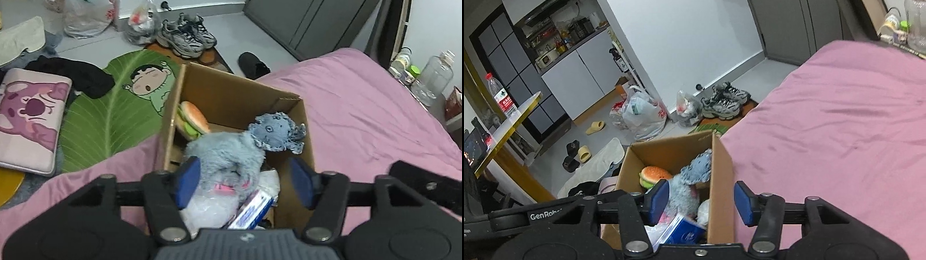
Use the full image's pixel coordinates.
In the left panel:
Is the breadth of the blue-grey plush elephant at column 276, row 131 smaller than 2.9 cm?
no
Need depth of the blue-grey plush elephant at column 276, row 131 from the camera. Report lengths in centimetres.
about 29 cm
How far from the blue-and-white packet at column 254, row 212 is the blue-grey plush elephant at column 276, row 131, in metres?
about 0.10 m
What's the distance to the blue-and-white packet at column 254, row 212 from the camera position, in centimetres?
about 22 cm
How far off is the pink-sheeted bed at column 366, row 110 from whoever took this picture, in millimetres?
about 520 mm
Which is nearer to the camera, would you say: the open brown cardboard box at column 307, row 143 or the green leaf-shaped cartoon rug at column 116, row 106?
the open brown cardboard box
